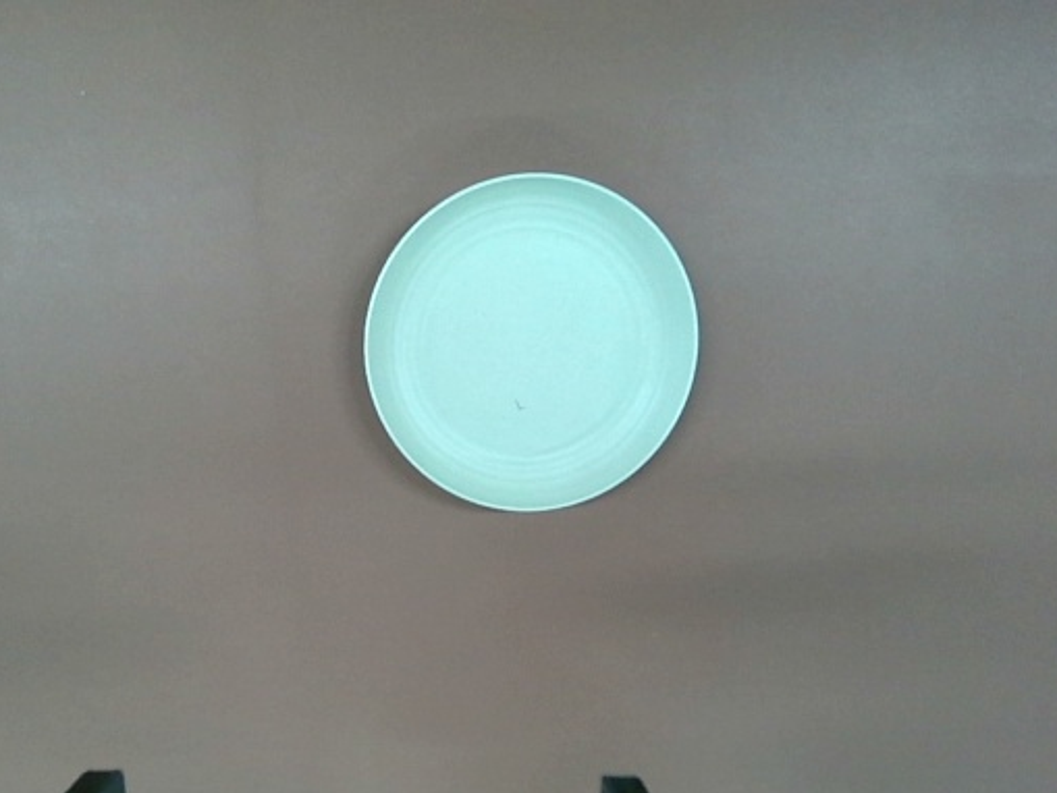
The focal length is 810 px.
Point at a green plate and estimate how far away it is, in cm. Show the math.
Location: (530, 341)
Edges: (531, 173), (531, 511)
Span in the image = 511 - 173 = 338 px
Actual span: about 22.5 cm
Depth = focal length * actual span / span in the image = 810 * 22.5 / 338 = 53.9 cm
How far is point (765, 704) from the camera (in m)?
0.624
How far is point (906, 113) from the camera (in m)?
0.526
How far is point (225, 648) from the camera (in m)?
0.622
